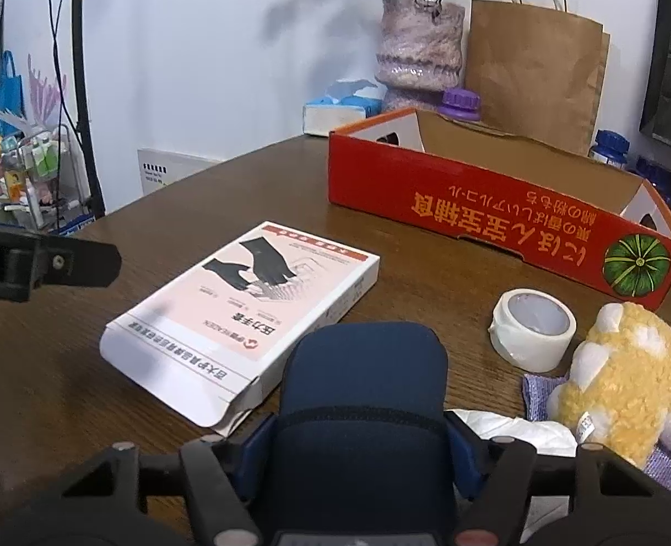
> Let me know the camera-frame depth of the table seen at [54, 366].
204 millimeters
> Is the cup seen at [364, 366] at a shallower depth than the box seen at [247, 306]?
yep
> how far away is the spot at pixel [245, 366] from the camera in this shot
181 millimeters
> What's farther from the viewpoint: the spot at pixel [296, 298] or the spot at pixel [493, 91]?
the spot at pixel [493, 91]
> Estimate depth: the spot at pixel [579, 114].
479 millimeters
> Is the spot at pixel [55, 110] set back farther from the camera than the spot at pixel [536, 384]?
yep
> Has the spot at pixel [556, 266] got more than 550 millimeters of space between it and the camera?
nope
